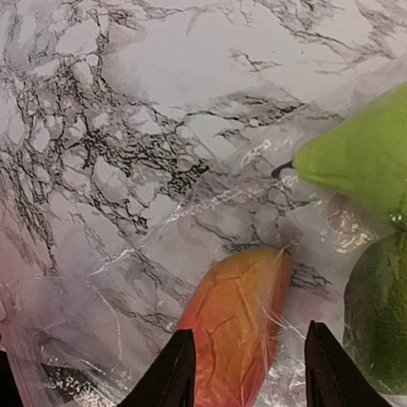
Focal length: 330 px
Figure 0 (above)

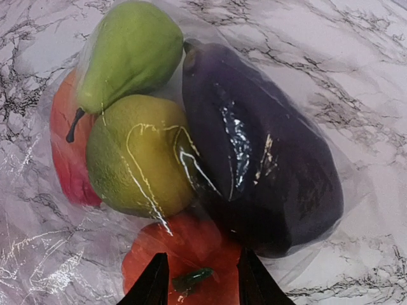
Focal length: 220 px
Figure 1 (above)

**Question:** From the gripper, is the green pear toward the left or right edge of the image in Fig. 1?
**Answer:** left

